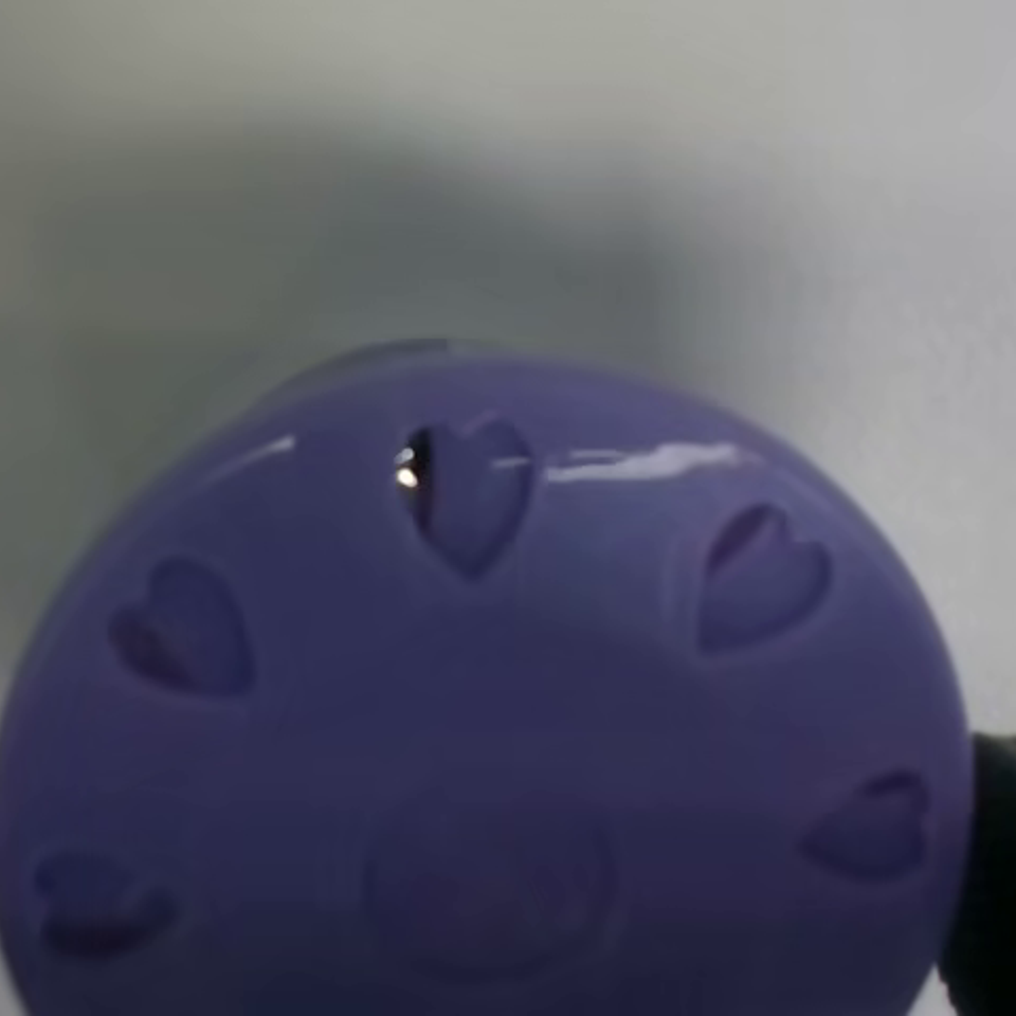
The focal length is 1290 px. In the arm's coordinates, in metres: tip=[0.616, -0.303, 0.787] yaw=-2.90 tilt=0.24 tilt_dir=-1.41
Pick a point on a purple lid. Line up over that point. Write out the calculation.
Purple lid: at (485, 720)
Spot straight below the gripper: (409, 829)
Offset right in the image ≈ 0.004 m
Offset up in the image ≈ 0.019 m
Image right, in the arm's axes = (cos(yaw), sin(yaw)) = (cos(-2.90), sin(-2.90)) = (-0.971, -0.239)
Image up, in the arm's axes = (-sin(yaw), cos(yaw)) = (0.239, -0.971)
Move = offset right × image right + offset up × image up = 0.004 × (-0.971, -0.239) + 0.019 × (0.239, -0.971) = (0.001, -0.019) m
Goal = tip + move = (0.616, -0.303) + (0.001, -0.019) = (0.617, -0.322) m
Distance to move = √(0.001² + (-0.019)²) = 0.019 m
Lined up before the move (within 0.02 m)? 0.019 < 0.02, so yes
